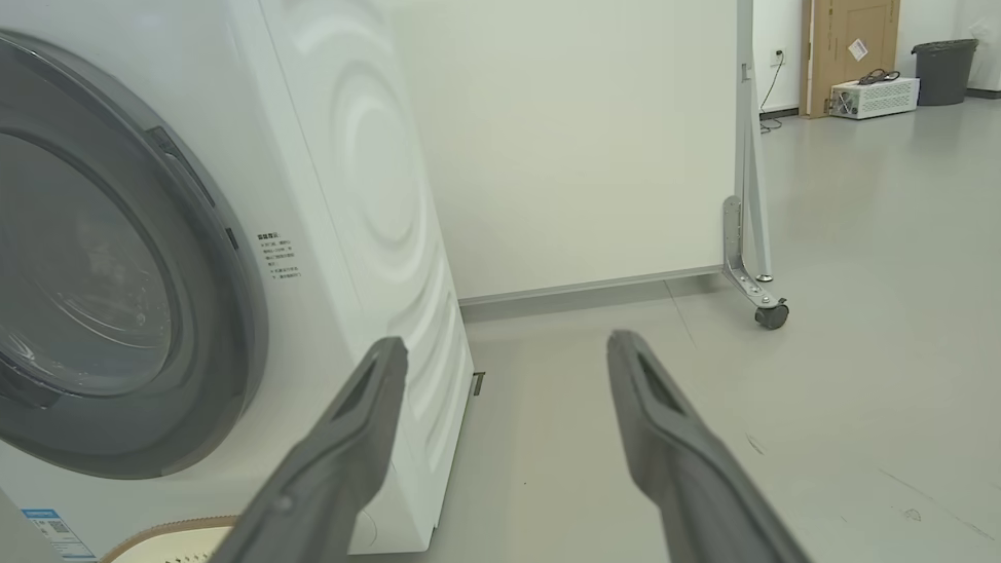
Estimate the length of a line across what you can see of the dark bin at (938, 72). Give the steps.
Physical span ≈ 27.1 cm
Edge pixels: (915, 75), (970, 70)
Apparent span = √((970 - 915)² + (75 - 70)²) = 55 px
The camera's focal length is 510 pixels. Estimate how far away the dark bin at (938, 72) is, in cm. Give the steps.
Depth = focal length · physical span / apparent span = 510 · 27.1 / 55 = 251.3 cm
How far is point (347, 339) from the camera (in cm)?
49.4
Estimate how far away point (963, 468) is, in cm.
60.6
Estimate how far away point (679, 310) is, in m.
1.08
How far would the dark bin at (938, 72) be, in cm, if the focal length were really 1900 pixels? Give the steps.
Depth = focal length · physical span / apparent span = 1900 · 27.1 / 55 = 936.2 cm
